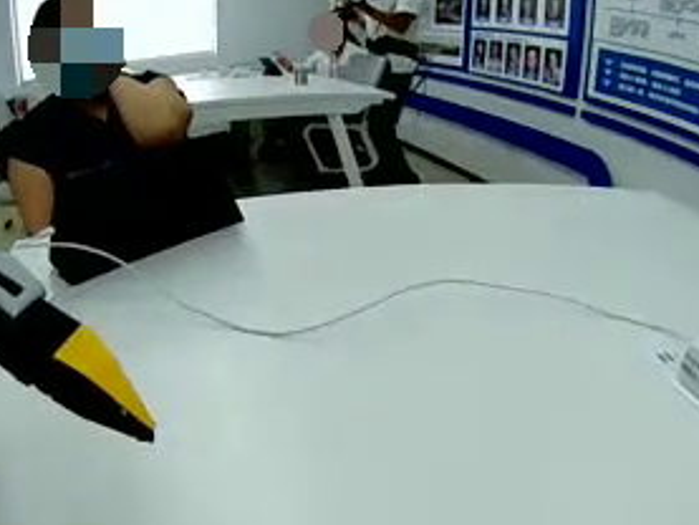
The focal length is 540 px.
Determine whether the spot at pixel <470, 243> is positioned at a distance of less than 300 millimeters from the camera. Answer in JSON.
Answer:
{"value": false}
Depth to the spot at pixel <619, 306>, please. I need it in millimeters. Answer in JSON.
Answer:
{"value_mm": 489}
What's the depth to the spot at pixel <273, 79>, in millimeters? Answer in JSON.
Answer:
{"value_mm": 2801}
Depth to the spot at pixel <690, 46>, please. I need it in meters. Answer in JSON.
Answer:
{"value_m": 1.866}
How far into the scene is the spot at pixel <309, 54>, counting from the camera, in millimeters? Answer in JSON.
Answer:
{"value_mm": 4411}
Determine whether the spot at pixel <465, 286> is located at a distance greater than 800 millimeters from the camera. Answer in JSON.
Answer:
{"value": false}
